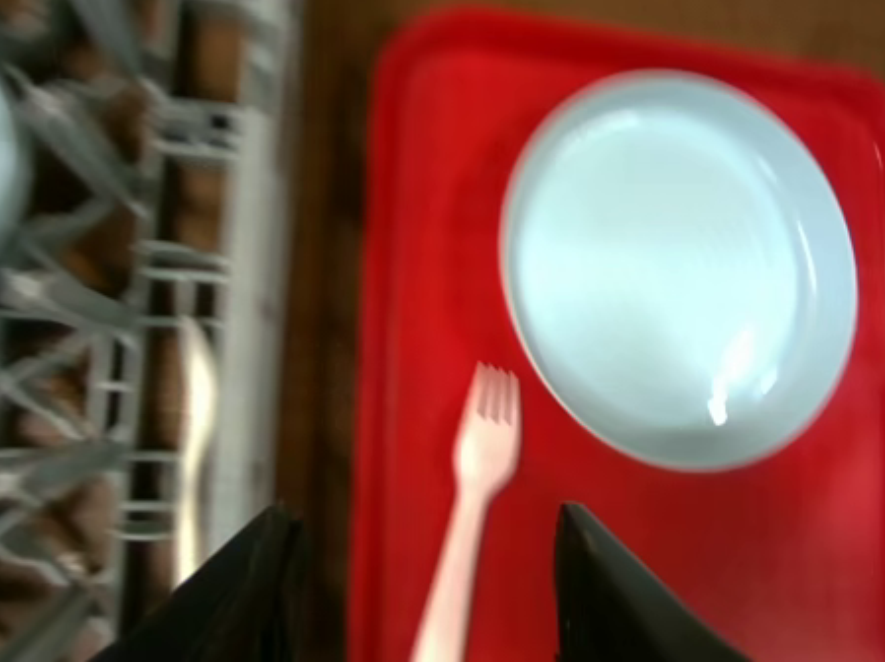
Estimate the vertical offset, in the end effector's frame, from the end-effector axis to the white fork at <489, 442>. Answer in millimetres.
It's 102 millimetres down.

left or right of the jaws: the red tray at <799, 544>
I'd say right.

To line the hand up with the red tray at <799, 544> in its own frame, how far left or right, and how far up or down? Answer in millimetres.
Move 183 millimetres right and 171 millimetres down.

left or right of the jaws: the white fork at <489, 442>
I'd say right.

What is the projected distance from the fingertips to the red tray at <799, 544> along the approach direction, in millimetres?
160 millimetres.

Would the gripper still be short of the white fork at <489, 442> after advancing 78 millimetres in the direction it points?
Yes.

